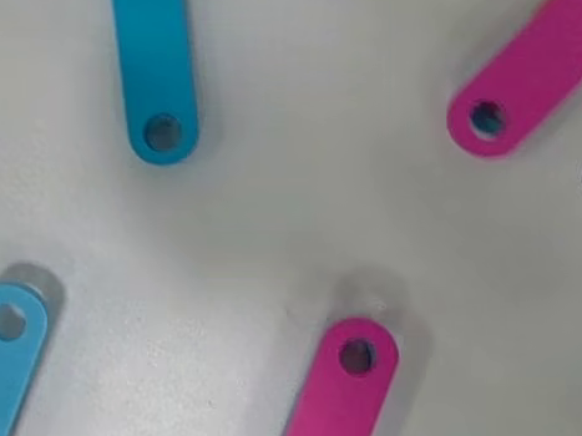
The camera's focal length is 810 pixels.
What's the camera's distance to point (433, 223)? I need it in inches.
Around 8.6 inches.
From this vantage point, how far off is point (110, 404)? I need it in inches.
Around 8.4 inches.
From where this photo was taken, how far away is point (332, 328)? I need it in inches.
Around 8.1 inches.
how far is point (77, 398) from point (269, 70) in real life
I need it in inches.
Around 4.0 inches.
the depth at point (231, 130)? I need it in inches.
Around 8.4 inches.
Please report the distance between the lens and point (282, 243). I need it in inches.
Around 8.5 inches.
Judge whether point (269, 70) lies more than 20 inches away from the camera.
No.
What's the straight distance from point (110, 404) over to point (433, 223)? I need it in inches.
Around 3.8 inches.
